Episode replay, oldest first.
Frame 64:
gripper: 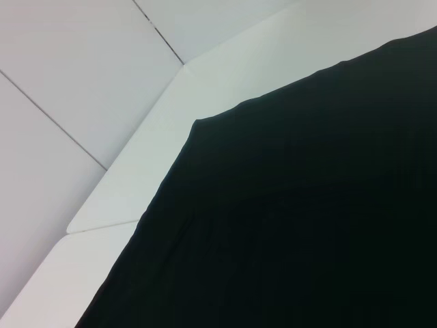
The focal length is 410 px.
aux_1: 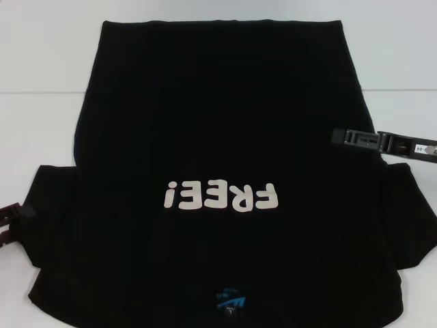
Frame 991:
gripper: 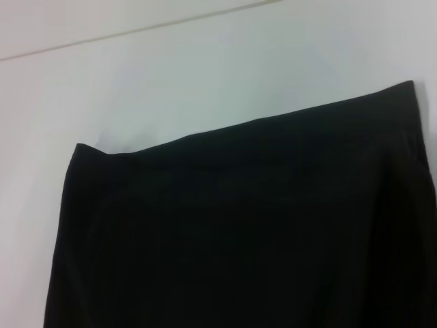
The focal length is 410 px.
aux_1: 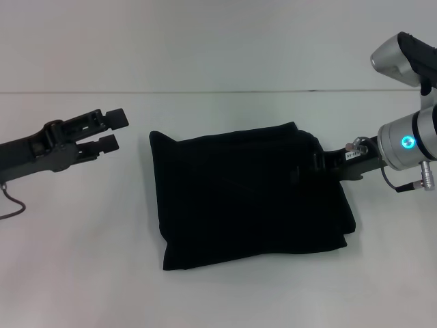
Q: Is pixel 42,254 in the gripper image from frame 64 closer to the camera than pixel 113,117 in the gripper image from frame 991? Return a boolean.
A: False
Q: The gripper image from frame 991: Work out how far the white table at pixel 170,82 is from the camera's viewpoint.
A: 365 mm.
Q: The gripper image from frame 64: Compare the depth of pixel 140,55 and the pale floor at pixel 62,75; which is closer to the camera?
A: The pale floor at pixel 62,75.
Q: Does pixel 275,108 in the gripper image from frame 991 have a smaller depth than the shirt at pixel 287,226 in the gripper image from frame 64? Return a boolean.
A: True
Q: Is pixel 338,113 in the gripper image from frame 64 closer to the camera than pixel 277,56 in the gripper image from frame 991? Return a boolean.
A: False
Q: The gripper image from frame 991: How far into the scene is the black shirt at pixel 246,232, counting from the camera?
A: 269 mm.
